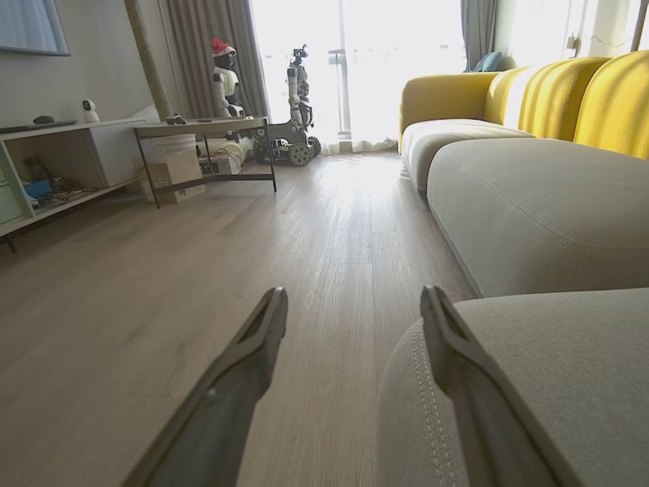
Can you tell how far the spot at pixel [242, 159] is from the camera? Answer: Looks like 3.237 m.
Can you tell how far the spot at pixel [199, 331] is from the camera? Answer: Looks like 0.965 m.
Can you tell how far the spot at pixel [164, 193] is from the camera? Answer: Looks like 2.199 m.
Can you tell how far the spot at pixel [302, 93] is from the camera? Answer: Looks like 3.169 m.
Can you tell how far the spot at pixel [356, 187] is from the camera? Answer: Looks like 2.306 m.
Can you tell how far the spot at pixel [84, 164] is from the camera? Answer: Looks like 1.991 m.
